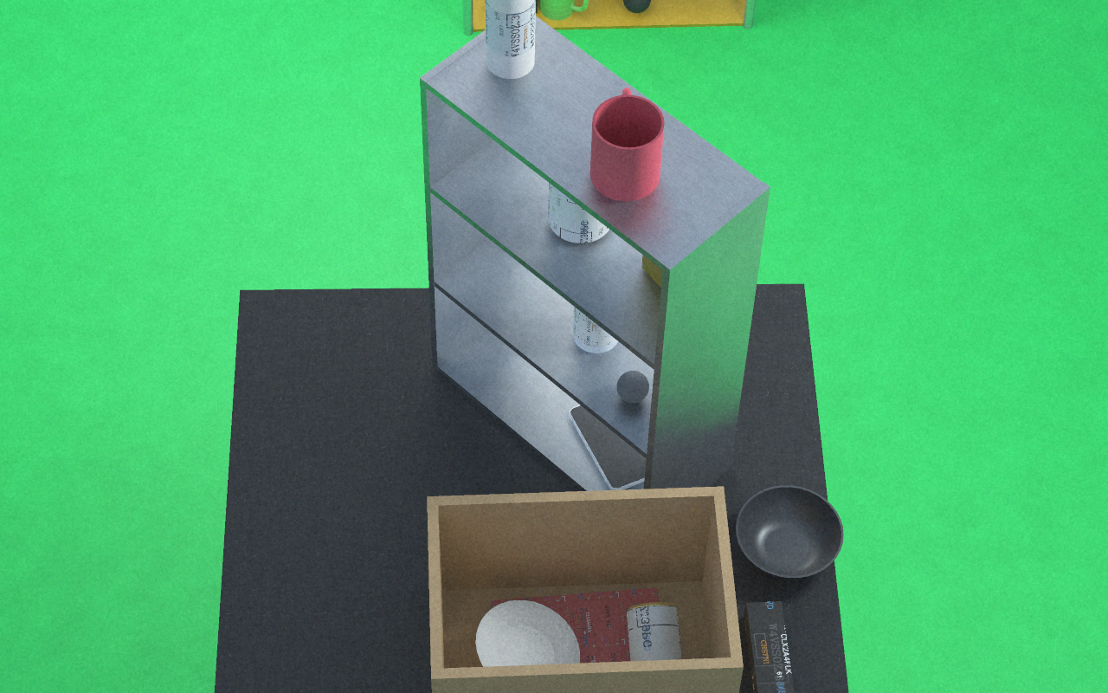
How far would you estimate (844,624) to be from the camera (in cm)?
402.4

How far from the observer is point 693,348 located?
9.682 ft

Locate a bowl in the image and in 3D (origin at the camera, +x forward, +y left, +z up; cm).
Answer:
(789, 532), at (326.0, -32.4, -25.5)

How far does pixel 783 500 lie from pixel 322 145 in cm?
167.0

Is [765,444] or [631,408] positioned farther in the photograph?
[765,444]

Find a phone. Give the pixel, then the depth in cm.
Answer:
[608,451], 331.4 cm

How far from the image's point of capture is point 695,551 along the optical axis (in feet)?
10.330

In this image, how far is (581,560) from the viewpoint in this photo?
3.152 metres

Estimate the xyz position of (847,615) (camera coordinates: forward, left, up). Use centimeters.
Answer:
(403.4, -49.9, -45.6)

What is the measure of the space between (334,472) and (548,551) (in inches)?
14.20

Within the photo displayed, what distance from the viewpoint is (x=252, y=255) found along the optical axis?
4.461 m

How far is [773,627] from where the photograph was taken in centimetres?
313.4

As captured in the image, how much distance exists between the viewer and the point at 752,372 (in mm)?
3420

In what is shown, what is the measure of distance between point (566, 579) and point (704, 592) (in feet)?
0.611

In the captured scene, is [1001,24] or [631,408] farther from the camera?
[1001,24]

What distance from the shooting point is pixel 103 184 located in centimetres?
455.5

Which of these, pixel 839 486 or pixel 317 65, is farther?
pixel 317 65

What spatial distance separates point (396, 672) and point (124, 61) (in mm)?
2000

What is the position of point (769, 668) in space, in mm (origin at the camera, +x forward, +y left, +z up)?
(3098, -280, -419)
